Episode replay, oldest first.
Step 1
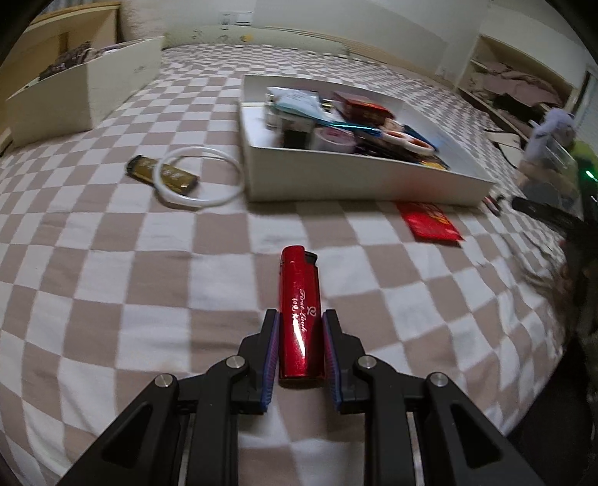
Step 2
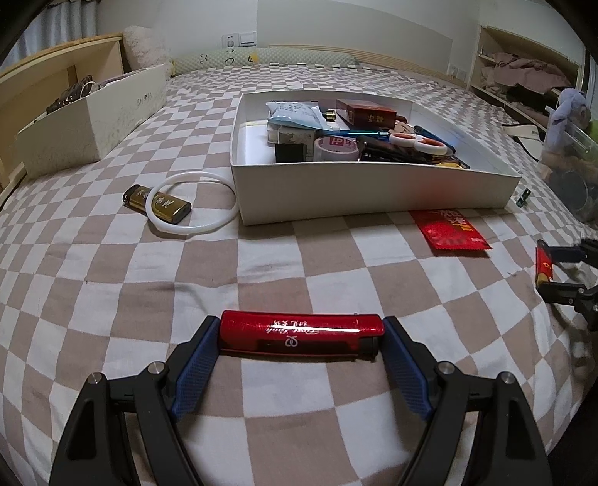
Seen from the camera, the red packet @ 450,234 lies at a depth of 16.2 cm.
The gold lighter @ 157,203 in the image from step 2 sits 16.7 cm from the camera.
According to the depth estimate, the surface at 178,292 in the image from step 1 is 11.7 cm from the camera.
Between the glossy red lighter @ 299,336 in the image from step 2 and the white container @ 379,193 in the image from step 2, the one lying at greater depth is the white container.
